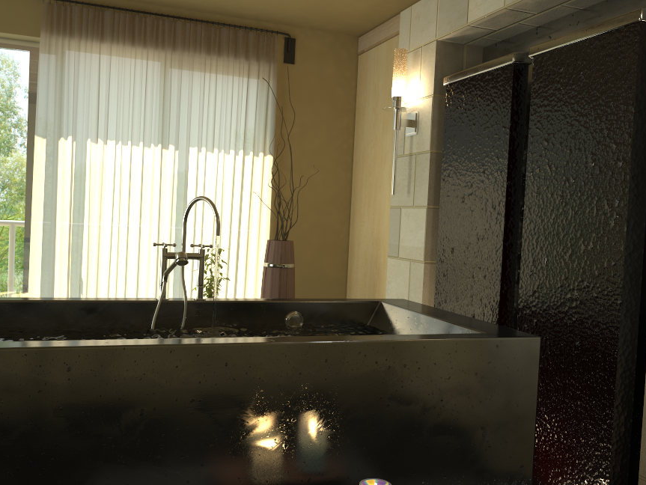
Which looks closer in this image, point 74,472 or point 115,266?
point 74,472

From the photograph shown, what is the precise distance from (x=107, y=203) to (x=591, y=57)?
3.49m

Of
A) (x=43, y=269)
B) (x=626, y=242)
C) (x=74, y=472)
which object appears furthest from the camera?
(x=43, y=269)

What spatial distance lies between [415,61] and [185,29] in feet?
6.48

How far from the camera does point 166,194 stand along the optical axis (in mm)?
4972

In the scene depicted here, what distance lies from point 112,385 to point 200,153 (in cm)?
337

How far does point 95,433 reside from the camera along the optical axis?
73.1 inches

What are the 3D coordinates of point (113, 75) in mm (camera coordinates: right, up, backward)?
(-1518, 1212, -4811)

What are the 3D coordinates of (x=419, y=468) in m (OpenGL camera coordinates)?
(0.33, -0.76, -2.23)

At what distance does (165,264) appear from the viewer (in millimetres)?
2891

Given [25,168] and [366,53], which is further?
[366,53]

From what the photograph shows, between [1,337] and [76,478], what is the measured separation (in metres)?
0.84

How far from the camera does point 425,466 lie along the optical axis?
2241 millimetres

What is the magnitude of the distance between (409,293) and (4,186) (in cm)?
303

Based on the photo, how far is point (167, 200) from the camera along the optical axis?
500 centimetres

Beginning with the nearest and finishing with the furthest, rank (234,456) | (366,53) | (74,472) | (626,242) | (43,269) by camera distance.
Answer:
(74,472) < (234,456) < (626,242) < (43,269) < (366,53)

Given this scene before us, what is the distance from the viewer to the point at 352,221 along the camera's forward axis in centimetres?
550

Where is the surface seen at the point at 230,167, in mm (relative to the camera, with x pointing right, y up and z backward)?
(-715, 584, -5156)

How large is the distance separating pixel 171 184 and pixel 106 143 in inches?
21.5

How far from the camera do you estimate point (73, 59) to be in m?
4.72

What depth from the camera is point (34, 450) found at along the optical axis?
180 centimetres

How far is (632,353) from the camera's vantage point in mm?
2419

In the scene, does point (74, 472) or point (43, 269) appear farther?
point (43, 269)
